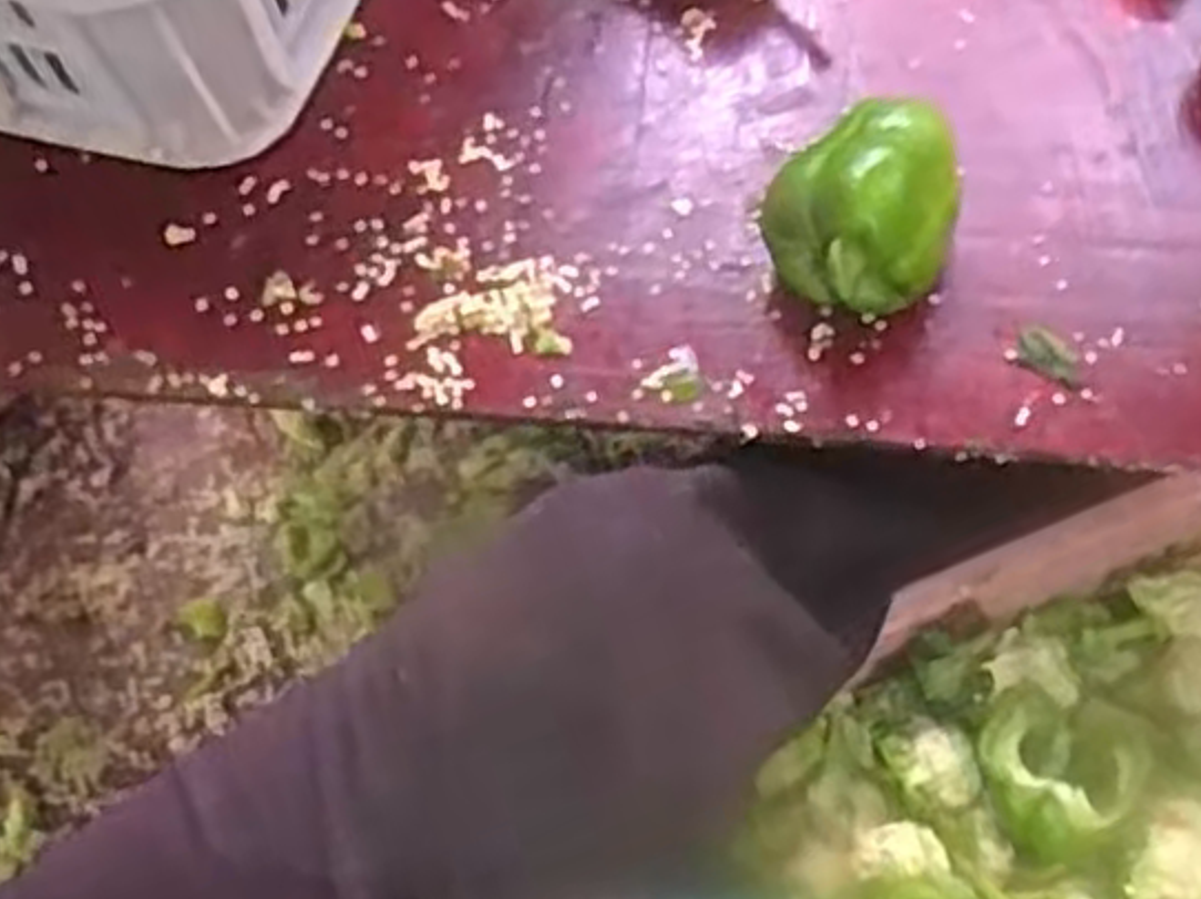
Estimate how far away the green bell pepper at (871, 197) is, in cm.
56.1
